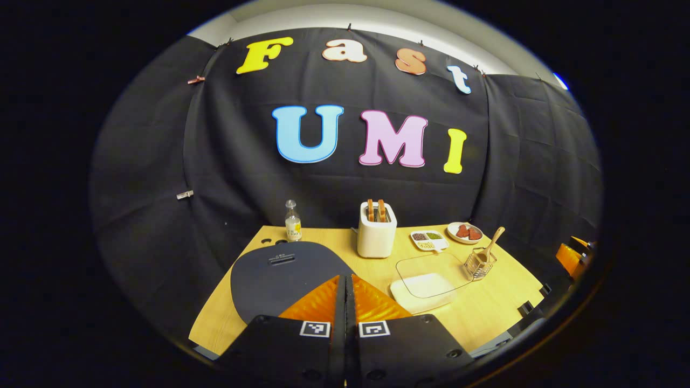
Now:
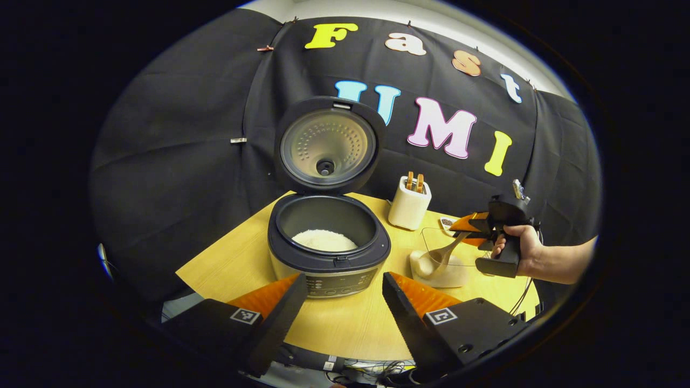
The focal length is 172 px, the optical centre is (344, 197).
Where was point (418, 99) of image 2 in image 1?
[363, 113]
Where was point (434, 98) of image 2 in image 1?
[380, 108]
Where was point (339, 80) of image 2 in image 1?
[275, 106]
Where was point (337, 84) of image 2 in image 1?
[274, 112]
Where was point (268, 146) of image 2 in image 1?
[217, 195]
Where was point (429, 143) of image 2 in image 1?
[383, 159]
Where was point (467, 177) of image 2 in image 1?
[428, 183]
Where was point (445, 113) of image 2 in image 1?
[394, 123]
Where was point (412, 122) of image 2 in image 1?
[360, 140]
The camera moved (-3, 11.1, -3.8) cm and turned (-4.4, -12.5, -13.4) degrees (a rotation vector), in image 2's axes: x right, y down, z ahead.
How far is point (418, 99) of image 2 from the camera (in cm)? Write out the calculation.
In image 1: (363, 113)
Lens distortion: too large to triangulate
Estimated depth ≈ 67.2 cm
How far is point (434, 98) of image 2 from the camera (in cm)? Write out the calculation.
In image 1: (380, 108)
Lens distortion: too large to triangulate
Estimated depth ≈ 64.8 cm
